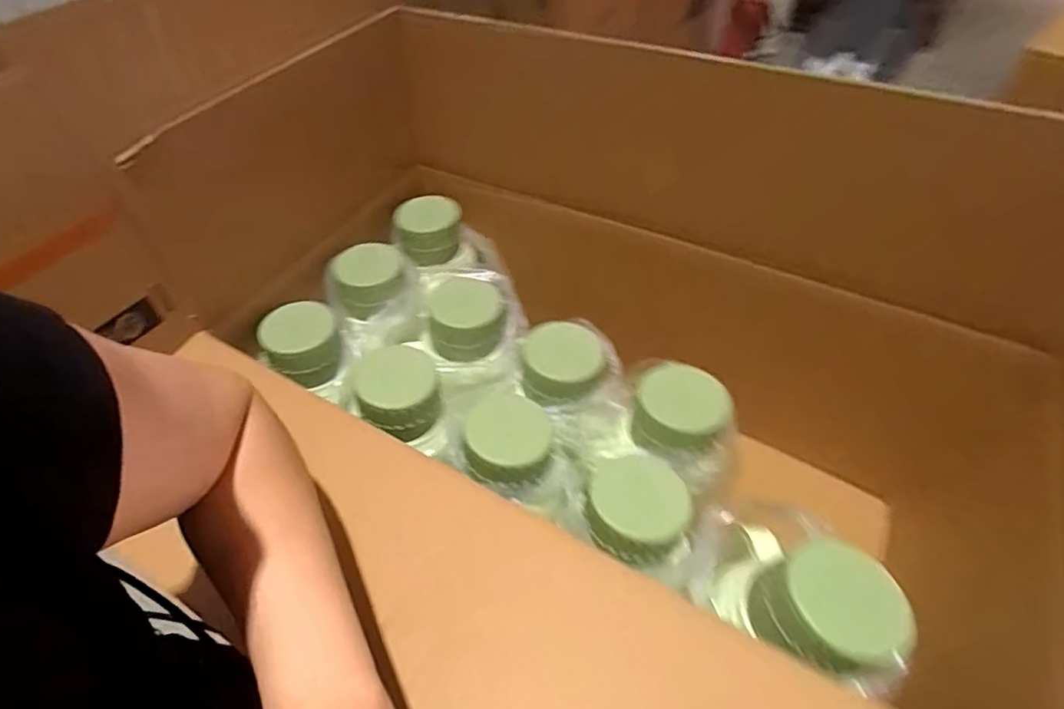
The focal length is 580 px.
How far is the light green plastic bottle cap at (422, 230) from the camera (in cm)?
85.6
